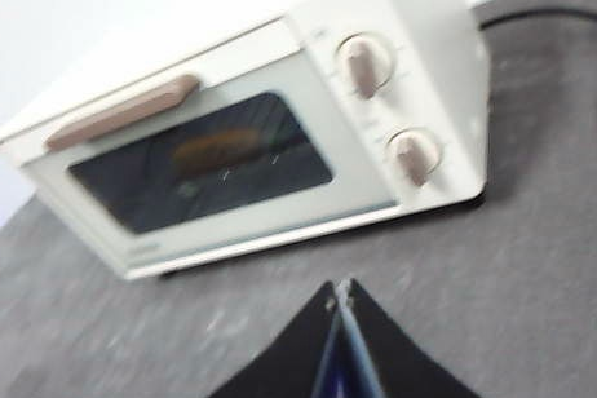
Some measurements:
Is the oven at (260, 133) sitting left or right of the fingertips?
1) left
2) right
1
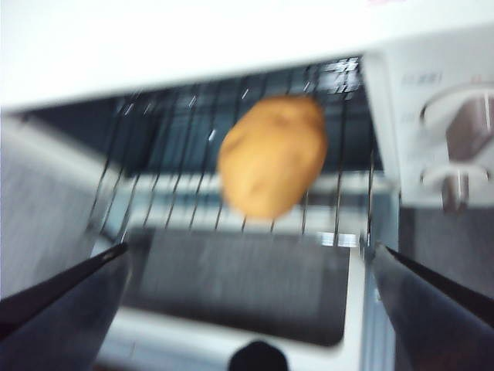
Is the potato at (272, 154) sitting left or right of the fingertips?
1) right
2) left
1
